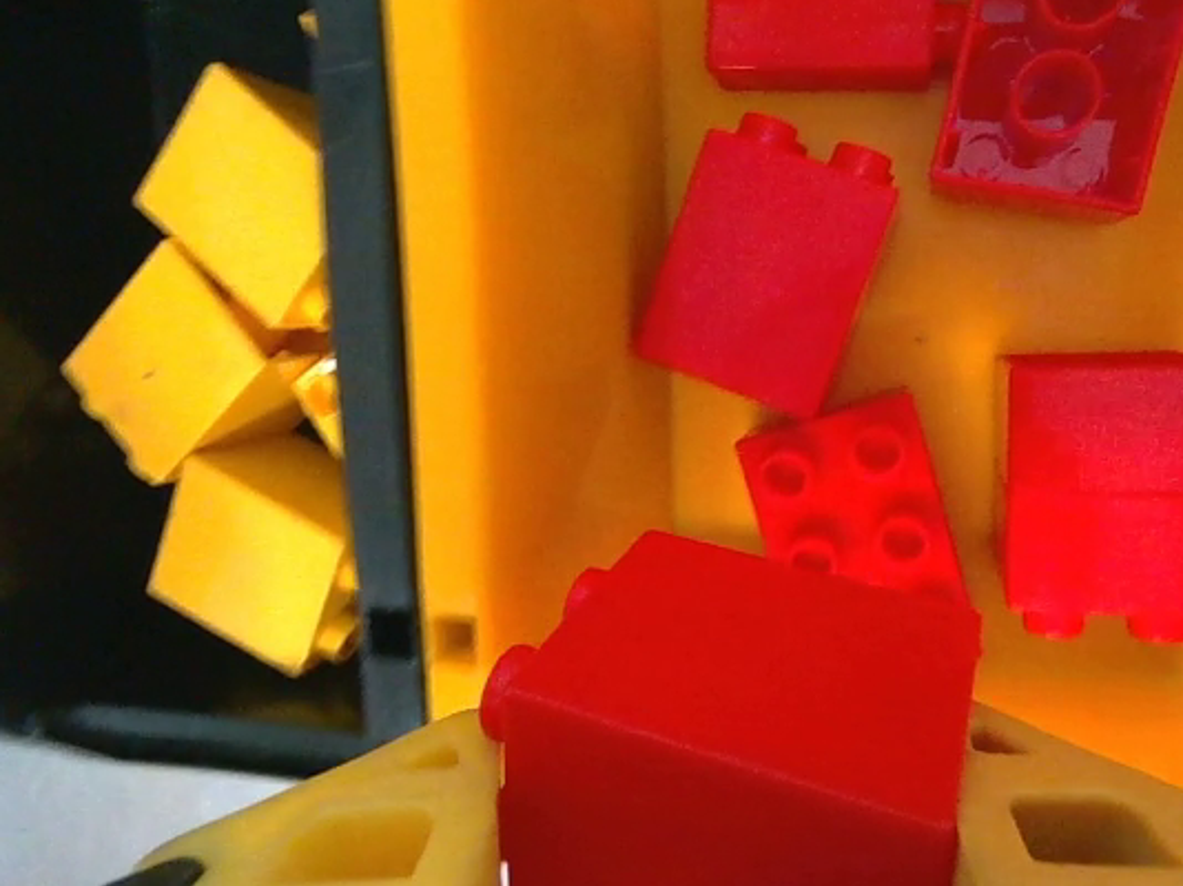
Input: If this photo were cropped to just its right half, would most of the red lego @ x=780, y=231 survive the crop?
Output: yes
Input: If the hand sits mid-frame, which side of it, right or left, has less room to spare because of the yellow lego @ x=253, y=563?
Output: left
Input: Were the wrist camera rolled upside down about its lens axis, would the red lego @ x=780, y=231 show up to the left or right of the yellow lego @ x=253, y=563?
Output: left
